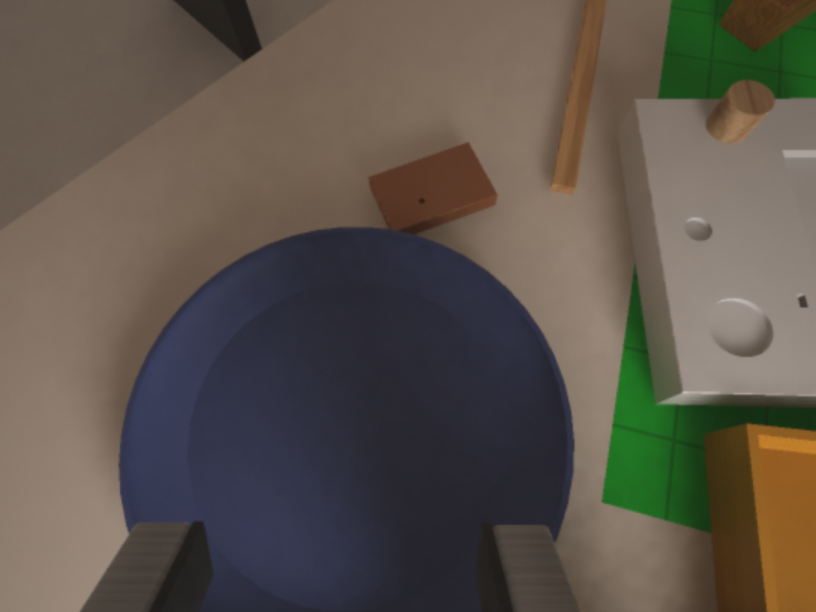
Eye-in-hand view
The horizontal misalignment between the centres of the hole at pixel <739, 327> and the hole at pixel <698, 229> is 6.1cm.
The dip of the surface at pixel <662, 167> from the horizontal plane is 0°.
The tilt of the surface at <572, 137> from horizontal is 0°.
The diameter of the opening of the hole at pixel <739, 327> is 3.4cm.
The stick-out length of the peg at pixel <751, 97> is 2.2cm.
